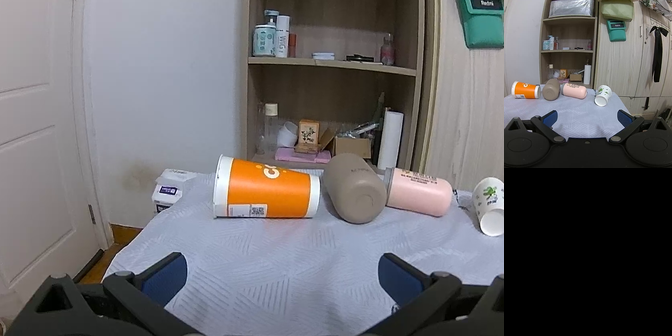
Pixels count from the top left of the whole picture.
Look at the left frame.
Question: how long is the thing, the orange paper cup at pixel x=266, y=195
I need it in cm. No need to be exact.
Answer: Around 14 centimetres.

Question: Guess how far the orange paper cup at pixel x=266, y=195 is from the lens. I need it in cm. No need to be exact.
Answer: Around 39 centimetres.

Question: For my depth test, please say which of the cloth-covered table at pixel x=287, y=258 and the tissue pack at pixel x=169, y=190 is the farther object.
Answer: The tissue pack.

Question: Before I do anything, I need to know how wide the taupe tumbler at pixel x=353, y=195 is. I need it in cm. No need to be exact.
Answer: Around 7 centimetres.

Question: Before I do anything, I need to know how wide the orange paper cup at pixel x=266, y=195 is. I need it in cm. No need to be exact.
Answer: Around 7 centimetres.

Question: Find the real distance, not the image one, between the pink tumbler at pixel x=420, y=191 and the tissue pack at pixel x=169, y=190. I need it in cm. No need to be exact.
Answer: Around 85 centimetres.

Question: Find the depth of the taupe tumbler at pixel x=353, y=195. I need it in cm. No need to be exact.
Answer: Around 39 centimetres.

